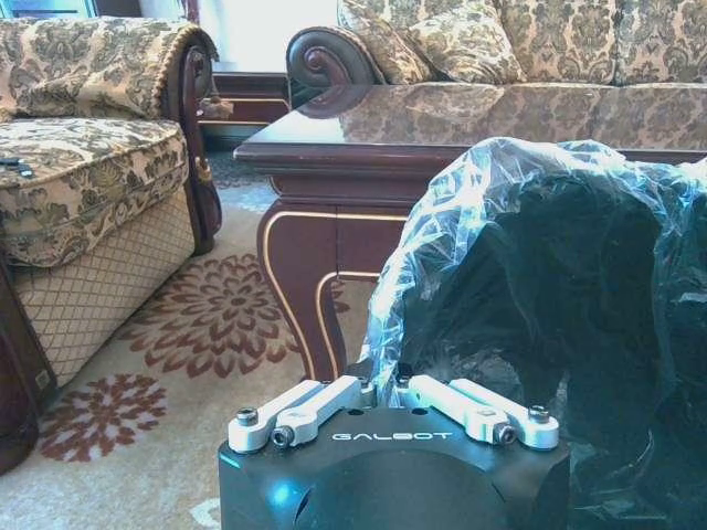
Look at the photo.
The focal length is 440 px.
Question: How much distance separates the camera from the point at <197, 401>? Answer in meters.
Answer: I'd say 0.875 meters.

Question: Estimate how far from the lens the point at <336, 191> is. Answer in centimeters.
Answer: The point at <336, 191> sits about 58.2 centimeters away.

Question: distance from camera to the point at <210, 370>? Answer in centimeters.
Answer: Depth: 95.8 centimeters.

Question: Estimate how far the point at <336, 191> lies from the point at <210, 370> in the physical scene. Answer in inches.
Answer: roughly 22.7 inches

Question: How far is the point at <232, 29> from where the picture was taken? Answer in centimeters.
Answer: Somewhere near 227.9 centimeters.

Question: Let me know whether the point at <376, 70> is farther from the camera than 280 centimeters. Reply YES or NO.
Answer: NO

